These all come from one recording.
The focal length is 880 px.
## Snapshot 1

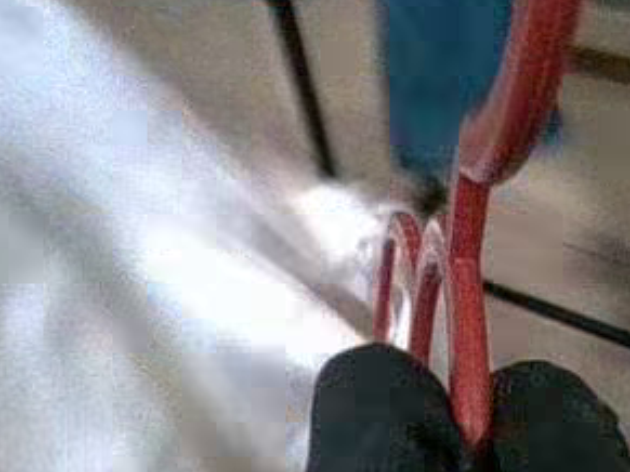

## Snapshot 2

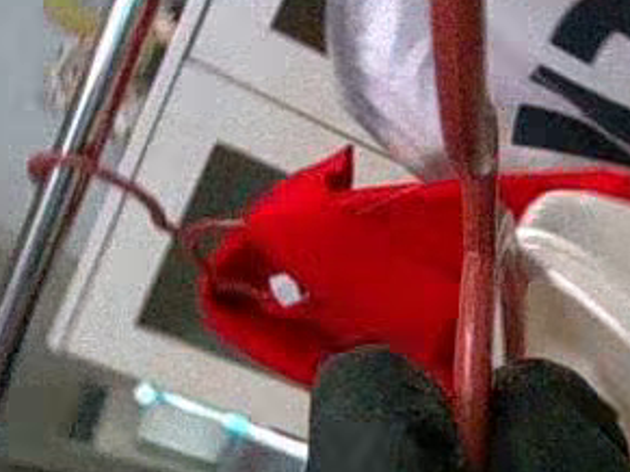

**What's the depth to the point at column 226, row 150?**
34.7 in.

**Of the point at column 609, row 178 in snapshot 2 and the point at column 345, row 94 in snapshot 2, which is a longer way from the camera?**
The point at column 345, row 94 in snapshot 2.

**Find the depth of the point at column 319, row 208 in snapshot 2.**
14.9 in.

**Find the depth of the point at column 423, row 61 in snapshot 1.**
18.6 in.

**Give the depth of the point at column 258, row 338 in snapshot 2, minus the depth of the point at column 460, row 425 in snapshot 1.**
16.0 in.

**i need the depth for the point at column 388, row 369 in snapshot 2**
3.1 in.

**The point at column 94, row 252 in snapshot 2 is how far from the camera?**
35.9 in.

